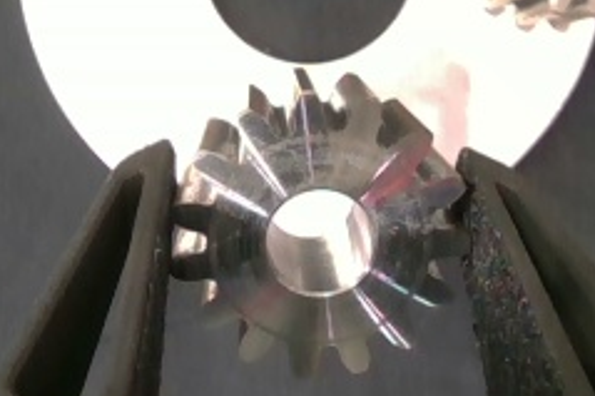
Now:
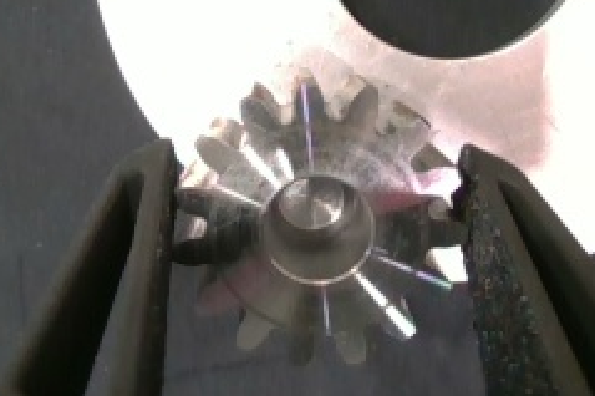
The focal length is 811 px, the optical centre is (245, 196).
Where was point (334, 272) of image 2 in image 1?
moved
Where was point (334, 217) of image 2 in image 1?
moved
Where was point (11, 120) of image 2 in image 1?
out of view
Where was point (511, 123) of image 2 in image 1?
hidden
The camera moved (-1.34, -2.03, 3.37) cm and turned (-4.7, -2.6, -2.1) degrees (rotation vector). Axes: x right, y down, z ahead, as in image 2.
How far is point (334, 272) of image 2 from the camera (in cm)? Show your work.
In image 1: it moved, so can't triangulate
Estimated depth ~ 11.2 cm
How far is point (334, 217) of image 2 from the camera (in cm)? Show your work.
In image 1: it moved, so can't triangulate
Estimated depth ~ 11.1 cm
